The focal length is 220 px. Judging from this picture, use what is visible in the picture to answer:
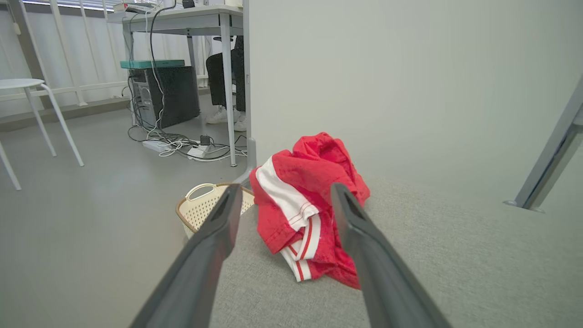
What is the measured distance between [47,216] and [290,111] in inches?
42.75

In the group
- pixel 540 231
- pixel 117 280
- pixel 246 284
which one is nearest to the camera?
pixel 246 284

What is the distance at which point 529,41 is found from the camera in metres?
0.513

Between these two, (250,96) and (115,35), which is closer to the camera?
(250,96)

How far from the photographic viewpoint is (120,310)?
57.1cm

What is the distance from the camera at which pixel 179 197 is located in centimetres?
103.6

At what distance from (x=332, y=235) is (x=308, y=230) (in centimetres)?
2.9

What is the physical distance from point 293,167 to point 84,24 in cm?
278.3

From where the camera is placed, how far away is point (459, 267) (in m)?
0.260

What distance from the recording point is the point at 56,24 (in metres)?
1.710

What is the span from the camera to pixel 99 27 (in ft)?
6.600

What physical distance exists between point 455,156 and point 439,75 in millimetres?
252

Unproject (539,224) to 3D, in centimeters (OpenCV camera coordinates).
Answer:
(40.3, 8.3, 34.3)

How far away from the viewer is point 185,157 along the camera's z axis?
4.593 feet

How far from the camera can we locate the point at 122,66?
1492mm

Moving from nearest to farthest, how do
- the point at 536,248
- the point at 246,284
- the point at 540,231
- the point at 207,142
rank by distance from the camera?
the point at 246,284, the point at 536,248, the point at 540,231, the point at 207,142

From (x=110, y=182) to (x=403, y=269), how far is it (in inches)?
55.89

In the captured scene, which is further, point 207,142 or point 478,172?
point 207,142

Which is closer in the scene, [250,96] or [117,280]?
[117,280]

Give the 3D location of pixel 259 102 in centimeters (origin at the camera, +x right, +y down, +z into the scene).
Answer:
(-13.4, -29.6, 93.0)

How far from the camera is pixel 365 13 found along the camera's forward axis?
648mm

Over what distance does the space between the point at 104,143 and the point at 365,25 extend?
1793 millimetres

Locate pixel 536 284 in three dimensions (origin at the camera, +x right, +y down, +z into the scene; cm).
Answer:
(27.7, 12.6, 23.6)
